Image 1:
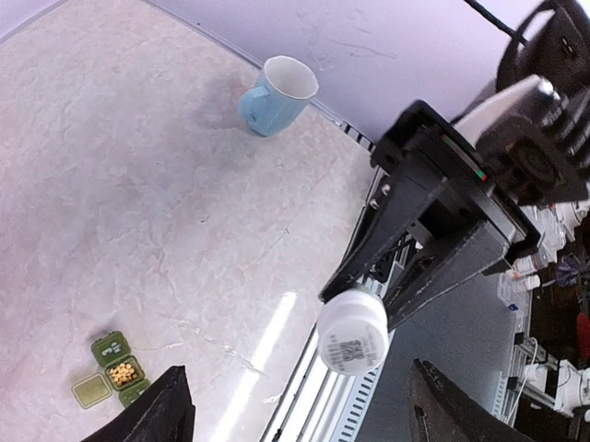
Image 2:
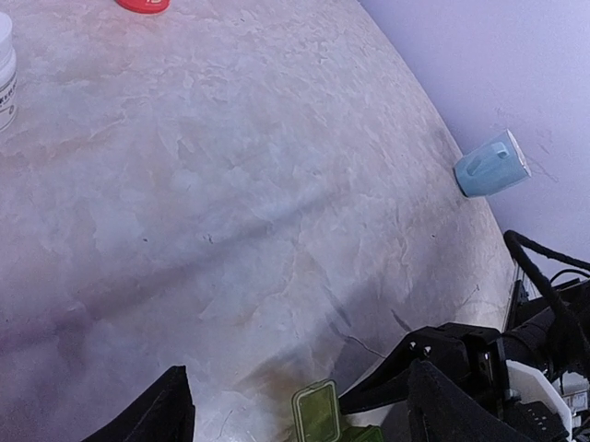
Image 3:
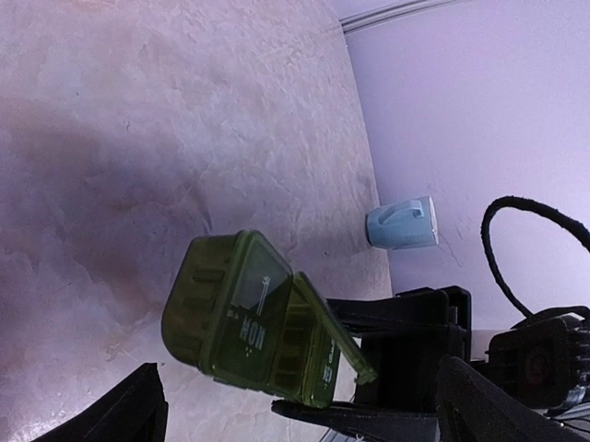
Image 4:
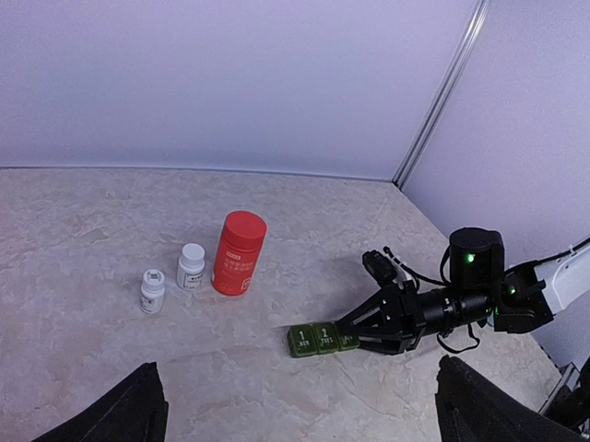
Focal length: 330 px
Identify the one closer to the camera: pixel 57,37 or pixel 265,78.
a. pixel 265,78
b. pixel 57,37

b. pixel 57,37

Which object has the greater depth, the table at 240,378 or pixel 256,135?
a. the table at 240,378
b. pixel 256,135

b. pixel 256,135

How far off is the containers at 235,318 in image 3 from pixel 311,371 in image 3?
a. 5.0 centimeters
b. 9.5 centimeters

a. 5.0 centimeters

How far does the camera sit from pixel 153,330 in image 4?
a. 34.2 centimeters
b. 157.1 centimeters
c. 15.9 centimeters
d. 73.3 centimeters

a. 34.2 centimeters

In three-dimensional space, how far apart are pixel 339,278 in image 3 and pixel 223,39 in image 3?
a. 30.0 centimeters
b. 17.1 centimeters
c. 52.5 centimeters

a. 30.0 centimeters

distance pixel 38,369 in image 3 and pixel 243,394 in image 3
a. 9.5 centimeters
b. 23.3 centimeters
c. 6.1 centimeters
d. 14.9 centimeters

d. 14.9 centimeters

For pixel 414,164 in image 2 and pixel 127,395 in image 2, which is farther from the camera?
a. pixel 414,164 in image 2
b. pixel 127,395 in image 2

a. pixel 414,164 in image 2

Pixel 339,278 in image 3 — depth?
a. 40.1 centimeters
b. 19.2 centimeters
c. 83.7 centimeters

a. 40.1 centimeters

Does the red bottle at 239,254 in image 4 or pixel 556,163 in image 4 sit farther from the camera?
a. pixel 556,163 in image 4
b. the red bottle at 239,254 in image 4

a. pixel 556,163 in image 4

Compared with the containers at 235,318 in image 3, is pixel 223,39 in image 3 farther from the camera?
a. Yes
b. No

a. Yes

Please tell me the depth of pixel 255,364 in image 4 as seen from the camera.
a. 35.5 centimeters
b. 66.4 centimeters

a. 35.5 centimeters

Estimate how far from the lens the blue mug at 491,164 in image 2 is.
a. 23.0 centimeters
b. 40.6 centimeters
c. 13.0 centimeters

b. 40.6 centimeters

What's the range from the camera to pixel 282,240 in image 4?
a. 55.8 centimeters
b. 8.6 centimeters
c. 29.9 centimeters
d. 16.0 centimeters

a. 55.8 centimeters

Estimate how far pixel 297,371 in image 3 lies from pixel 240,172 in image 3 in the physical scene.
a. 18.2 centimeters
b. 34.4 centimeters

a. 18.2 centimeters

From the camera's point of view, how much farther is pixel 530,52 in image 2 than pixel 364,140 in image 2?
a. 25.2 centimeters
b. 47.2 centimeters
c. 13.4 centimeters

c. 13.4 centimeters

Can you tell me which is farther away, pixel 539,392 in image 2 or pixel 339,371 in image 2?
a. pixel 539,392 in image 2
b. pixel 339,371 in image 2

b. pixel 339,371 in image 2

